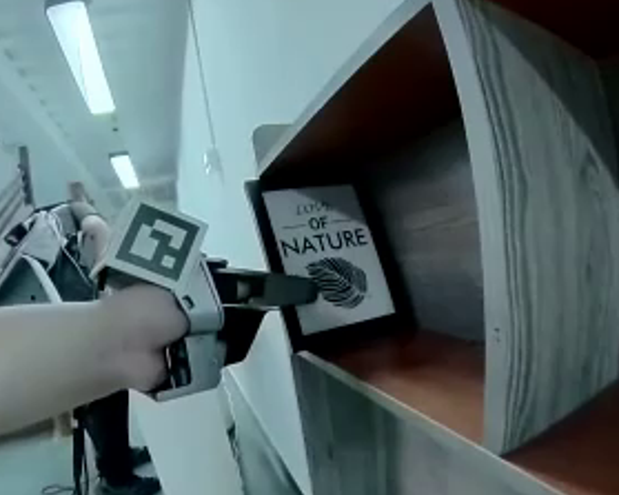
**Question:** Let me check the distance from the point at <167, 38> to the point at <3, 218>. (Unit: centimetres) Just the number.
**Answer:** 321.4

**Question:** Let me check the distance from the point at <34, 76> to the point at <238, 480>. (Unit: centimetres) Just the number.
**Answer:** 302.6

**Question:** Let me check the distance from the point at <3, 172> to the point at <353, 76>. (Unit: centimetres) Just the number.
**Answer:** 514.5

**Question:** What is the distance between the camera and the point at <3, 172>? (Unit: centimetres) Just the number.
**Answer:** 342.8

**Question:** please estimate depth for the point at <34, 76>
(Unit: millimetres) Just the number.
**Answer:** 2042

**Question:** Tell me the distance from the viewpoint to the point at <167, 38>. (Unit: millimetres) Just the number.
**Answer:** 2209

